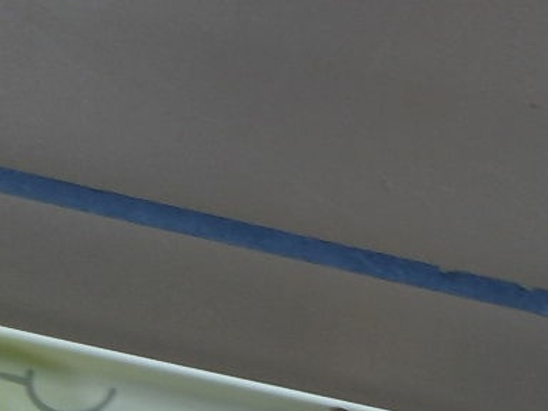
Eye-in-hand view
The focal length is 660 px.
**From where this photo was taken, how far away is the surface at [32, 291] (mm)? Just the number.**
247

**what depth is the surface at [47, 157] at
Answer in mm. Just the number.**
263

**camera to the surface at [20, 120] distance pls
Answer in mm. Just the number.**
269

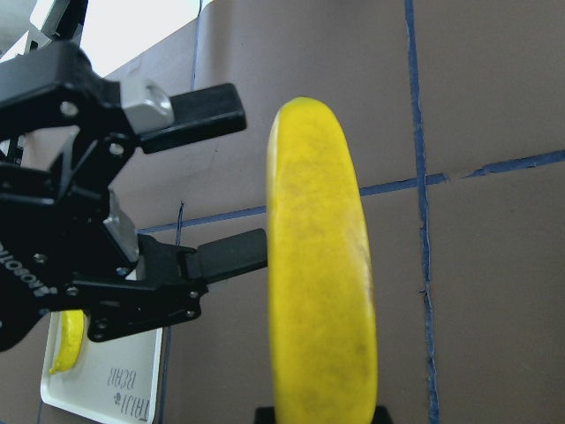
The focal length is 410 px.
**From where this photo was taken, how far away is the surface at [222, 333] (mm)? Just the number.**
553

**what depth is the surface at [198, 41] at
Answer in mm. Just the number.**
749

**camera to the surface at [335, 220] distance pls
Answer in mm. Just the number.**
121

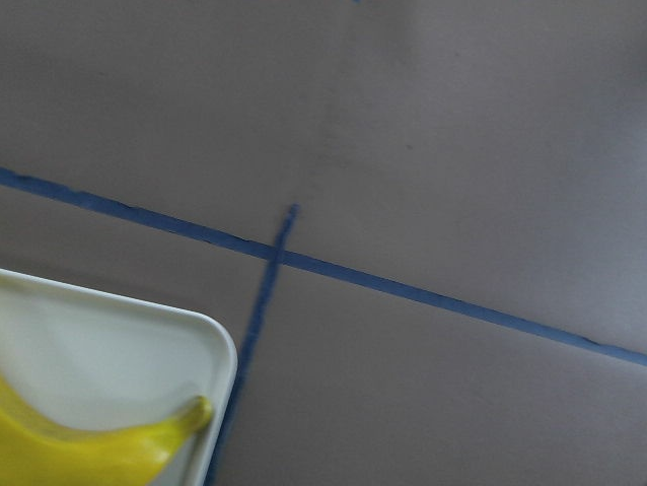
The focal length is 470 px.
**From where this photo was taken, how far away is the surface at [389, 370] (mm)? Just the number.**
345

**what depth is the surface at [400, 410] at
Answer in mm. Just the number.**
345

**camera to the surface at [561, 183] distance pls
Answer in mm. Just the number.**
406

